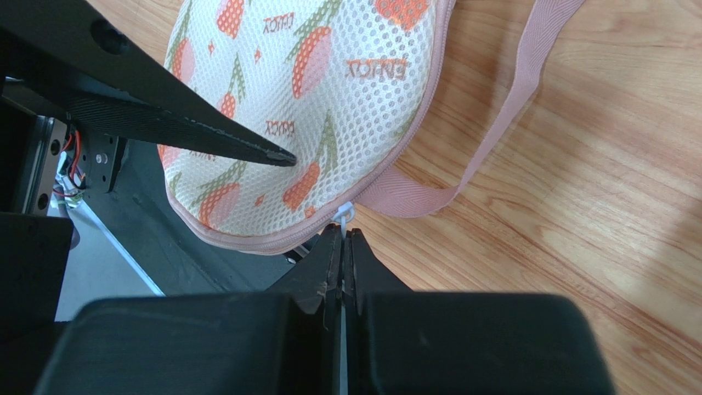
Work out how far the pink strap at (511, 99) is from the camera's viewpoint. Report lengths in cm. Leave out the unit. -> 15.8
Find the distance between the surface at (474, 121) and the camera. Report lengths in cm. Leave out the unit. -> 16.8
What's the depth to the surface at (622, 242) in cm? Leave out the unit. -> 14.3
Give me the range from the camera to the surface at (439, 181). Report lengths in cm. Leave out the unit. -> 18.0
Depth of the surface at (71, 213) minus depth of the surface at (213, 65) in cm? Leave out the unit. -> 20.3
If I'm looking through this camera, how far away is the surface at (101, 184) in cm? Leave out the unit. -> 34.0
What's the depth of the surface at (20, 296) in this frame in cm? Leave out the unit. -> 11.2
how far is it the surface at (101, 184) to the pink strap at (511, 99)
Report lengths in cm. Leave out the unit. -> 36.2
